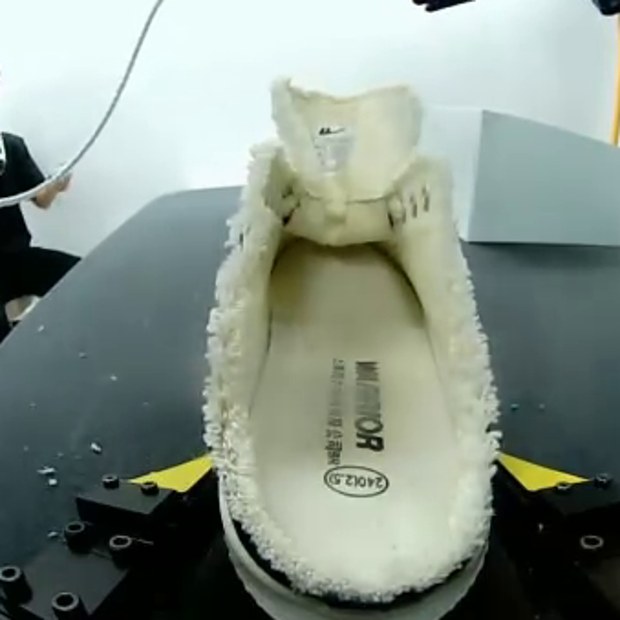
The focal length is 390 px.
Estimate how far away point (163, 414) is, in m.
0.148
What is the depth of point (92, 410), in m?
0.142
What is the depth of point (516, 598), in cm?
8.6
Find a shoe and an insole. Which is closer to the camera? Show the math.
Shoe: at (352, 571), depth ~ 6.8 cm
Insole: at (352, 425), depth ~ 11.3 cm
Depths: 6.8 < 11.3
Closer to the camera: shoe
